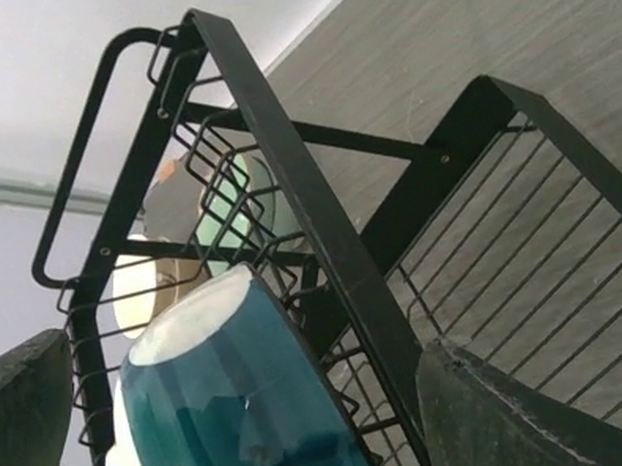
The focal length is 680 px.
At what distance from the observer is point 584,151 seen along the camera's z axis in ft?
1.299

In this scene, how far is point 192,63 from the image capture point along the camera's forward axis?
30.0cm

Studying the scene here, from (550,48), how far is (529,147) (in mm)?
63

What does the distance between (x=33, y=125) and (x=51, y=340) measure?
764 millimetres

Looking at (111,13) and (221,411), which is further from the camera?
(111,13)

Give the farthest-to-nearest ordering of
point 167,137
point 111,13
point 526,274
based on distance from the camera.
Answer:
point 111,13
point 526,274
point 167,137

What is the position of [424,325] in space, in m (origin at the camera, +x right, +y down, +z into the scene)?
(0.082, 0.068, 0.504)

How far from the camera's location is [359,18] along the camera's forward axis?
615mm

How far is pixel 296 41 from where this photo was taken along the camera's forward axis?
0.700 meters

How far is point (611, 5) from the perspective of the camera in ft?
1.350

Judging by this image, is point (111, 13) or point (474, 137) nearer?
point (474, 137)

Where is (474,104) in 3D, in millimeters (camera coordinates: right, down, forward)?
(98, -77, 424)

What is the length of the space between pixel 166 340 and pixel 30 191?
87.0cm

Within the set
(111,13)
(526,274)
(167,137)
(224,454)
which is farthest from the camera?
(111,13)

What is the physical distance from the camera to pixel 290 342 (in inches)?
6.42

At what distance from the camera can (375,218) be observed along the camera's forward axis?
0.494 m

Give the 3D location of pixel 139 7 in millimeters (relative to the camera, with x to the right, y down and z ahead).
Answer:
(-166, -217, 653)

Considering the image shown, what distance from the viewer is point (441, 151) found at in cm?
44.4

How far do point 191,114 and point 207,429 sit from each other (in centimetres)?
20.2

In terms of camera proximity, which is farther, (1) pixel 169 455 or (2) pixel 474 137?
(2) pixel 474 137

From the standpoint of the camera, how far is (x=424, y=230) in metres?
0.509

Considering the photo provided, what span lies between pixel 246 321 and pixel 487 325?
318mm

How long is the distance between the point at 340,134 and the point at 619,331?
193 millimetres
